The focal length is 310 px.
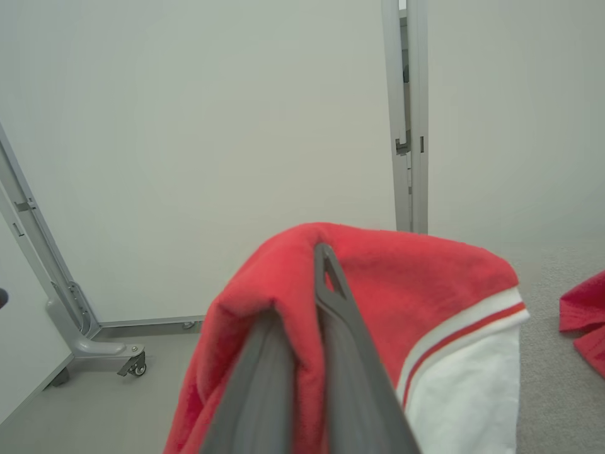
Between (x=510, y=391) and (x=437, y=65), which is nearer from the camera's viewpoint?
(x=510, y=391)

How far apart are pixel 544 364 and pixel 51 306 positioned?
101.5 cm

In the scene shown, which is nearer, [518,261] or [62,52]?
[518,261]

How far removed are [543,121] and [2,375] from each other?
51.28 inches

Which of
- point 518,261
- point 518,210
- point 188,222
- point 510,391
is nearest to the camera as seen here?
point 510,391

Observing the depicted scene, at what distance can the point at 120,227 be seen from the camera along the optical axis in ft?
2.738

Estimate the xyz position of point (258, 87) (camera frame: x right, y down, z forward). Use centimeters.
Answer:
(-9.5, -30.2, 66.9)

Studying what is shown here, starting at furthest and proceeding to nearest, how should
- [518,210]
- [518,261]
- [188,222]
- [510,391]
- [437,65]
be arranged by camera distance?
[188,222] → [518,210] → [437,65] → [518,261] → [510,391]

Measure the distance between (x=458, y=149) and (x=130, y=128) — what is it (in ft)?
2.476

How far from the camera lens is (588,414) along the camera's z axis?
22.9 cm

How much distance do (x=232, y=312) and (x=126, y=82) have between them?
0.799 metres

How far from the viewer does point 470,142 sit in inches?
26.19

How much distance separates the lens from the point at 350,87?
0.653 m

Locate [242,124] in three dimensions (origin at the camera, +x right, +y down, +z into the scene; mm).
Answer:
(-135, -232, 702)

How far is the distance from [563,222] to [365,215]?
1.478ft

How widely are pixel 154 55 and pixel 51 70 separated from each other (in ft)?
0.848

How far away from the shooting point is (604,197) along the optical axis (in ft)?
2.207

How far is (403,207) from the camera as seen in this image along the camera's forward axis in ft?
2.421

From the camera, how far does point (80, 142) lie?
2.462 feet

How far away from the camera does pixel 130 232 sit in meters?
0.837

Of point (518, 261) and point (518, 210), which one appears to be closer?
point (518, 261)

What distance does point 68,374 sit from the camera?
864mm

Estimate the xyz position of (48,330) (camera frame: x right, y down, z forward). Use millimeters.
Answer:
(-664, 272, 785)
